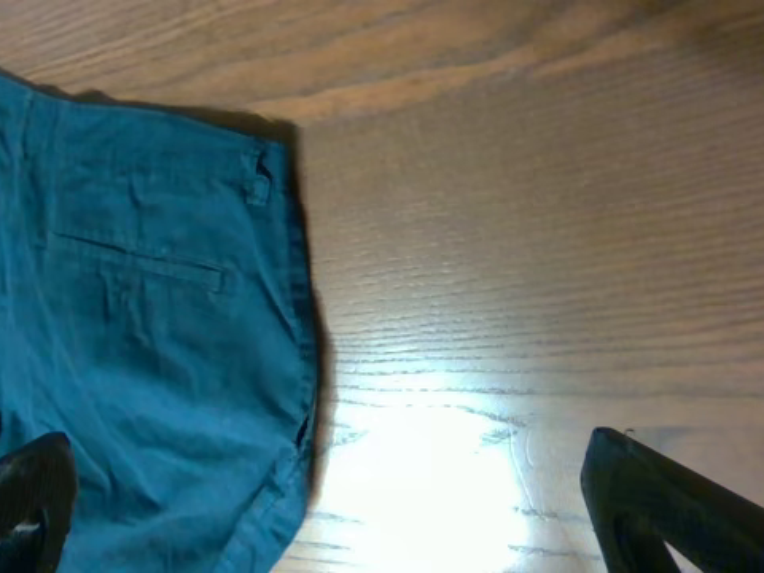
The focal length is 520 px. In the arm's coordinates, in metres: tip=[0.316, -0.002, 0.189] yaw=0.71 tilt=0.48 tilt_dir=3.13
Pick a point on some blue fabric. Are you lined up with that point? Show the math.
Blue fabric: pixel (69, 292)
Where the gripper would land: (461, 306)
Gap right in the image ~ -0.273 m
Gap up in the image ~ -0.006 m, ignoring height (the point only appears above the landing spot because of the viewpoint)
Image right, in the arm's axes = (cos(yaw), sin(yaw)) = (cos(0.71), sin(0.71)) = (0.758, 0.652)
Image up, in the arm's axes = (-sin(yaw), cos(yaw)) = (-0.652, 0.758)
Move = gap right * image right + gap up * image up = -0.273 * (0.758, 0.652) + (-0.006) * (-0.652, 0.758) = (-0.203, -0.183) m
Target = tip + move = (0.316, -0.002) + (-0.203, -0.183) = (0.113, -0.185) m
Distance to move = sqrt((-0.203)**2 + (-0.183)**2) = 0.273 m
Lined up (within 0.02 m)? 0.273 >= 0.02, so no
